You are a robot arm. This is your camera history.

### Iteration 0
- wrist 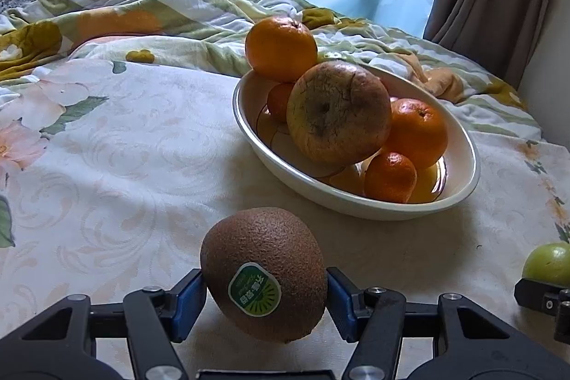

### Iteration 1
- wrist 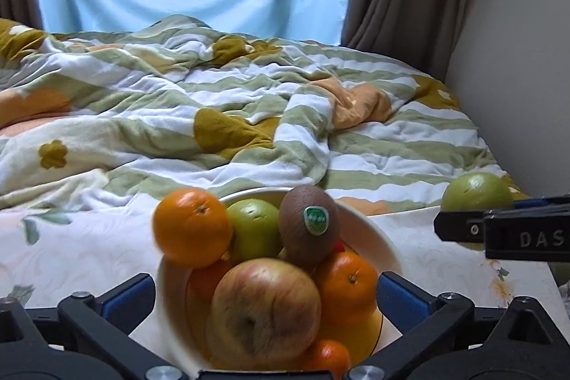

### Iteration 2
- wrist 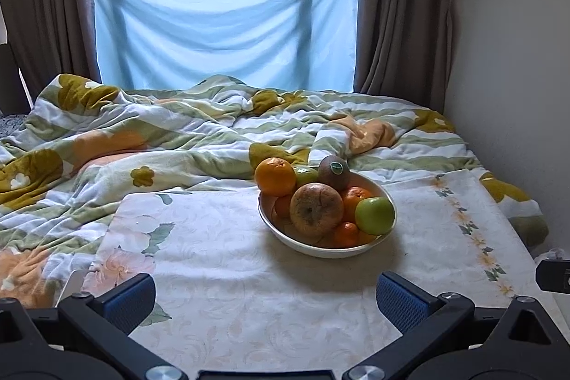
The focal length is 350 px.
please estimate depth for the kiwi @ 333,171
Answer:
47.4 cm
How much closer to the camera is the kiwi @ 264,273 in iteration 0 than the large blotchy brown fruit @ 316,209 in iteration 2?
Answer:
30.7 cm
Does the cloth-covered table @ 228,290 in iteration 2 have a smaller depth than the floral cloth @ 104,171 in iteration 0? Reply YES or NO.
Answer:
NO
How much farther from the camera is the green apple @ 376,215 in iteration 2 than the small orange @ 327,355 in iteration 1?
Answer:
21.5 cm
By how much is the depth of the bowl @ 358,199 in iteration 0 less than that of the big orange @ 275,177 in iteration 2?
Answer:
28.8 cm
